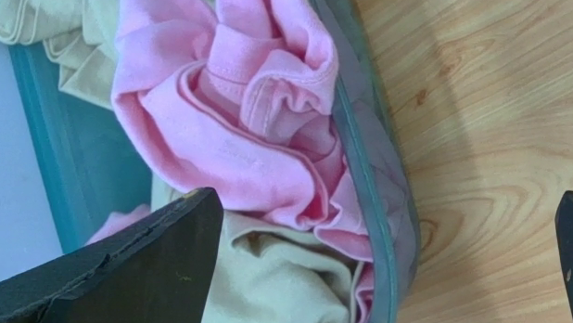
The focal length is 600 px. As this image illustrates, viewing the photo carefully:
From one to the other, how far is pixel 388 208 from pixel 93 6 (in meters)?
0.223

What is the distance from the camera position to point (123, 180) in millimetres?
428

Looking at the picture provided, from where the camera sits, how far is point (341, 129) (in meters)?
0.249

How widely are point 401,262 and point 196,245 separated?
164 millimetres

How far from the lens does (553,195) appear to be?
0.867 feet

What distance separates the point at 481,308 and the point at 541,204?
6.5 centimetres

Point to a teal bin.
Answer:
(391,219)

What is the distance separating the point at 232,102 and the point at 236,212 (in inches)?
2.36

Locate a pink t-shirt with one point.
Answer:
[235,100]

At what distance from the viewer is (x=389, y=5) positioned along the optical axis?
1.032ft

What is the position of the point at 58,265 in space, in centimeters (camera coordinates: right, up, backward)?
(-3.5, -1.6, -10.4)

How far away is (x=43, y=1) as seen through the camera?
415mm

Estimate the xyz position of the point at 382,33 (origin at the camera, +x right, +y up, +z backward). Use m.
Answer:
(0.052, 0.069, -0.320)

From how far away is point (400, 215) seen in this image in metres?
0.284

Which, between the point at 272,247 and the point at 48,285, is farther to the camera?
the point at 272,247

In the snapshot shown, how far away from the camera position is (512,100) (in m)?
0.273

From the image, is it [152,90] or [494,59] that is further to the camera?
[494,59]

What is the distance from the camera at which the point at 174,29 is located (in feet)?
0.839

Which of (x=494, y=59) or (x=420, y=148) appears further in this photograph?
(x=420, y=148)
